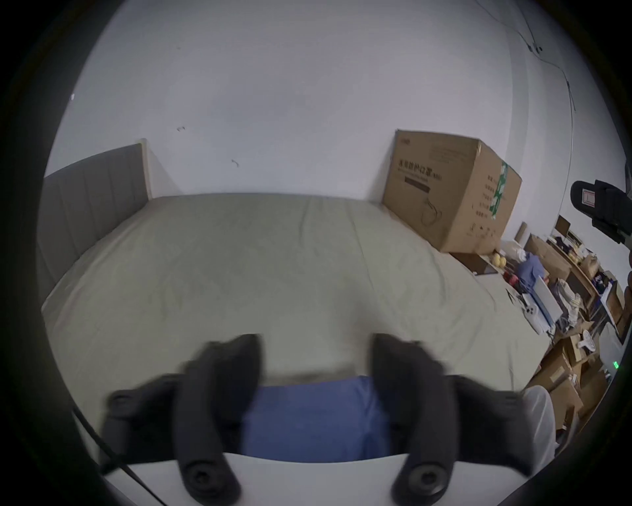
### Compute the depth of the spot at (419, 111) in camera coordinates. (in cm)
83.2 cm

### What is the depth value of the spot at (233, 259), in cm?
45.9 cm

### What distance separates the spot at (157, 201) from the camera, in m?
0.779 m

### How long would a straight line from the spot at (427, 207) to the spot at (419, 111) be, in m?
0.688 m

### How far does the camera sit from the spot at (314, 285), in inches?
16.7 in

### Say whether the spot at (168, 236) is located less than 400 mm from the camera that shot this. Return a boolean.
false

